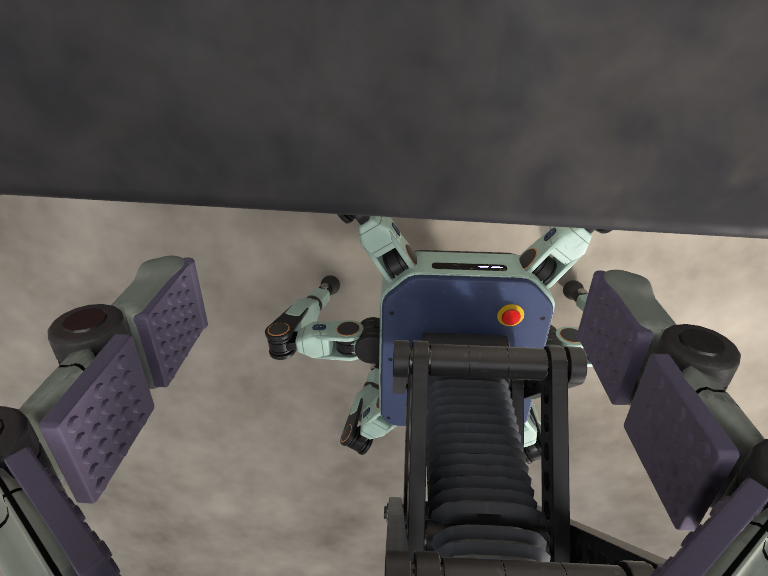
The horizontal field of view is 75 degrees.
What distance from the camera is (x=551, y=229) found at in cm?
87.7

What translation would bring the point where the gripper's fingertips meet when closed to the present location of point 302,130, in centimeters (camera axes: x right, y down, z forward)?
(-4.3, -8.2, 11.3)

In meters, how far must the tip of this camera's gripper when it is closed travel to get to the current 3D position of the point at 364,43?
0.147

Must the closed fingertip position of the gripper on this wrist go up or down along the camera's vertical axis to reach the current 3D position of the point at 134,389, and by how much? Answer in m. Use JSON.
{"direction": "down", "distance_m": 0.019}

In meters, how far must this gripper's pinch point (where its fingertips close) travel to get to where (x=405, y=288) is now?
0.736

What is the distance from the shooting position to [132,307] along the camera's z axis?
113mm

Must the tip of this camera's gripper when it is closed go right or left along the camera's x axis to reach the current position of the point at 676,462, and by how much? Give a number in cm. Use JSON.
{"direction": "right", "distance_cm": 5.3}

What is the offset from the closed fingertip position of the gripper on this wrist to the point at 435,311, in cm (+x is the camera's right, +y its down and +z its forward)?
(9.1, 4.0, 75.8)

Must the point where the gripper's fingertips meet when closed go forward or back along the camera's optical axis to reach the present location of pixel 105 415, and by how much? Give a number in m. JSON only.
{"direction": "back", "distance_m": 0.042}

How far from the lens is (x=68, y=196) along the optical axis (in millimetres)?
282

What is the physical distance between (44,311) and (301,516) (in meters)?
1.043

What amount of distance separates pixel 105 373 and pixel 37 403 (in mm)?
12

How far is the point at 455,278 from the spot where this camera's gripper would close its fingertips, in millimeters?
734

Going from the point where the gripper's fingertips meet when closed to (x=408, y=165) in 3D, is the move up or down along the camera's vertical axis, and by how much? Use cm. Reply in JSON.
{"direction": "up", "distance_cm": 6.6}

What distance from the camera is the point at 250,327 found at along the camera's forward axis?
130.6 cm

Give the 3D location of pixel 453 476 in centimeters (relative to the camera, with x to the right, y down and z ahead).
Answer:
(9.5, 25.9, 68.6)

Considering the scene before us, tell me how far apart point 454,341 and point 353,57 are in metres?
0.711

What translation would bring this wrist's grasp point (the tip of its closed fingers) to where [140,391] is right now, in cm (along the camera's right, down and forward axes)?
(-5.6, 2.1, -2.9)

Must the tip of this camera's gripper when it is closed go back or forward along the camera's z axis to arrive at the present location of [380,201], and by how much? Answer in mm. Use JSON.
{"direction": "forward", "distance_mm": 131}

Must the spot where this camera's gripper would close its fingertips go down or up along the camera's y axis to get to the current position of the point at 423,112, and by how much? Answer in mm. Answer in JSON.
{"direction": "up", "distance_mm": 89}
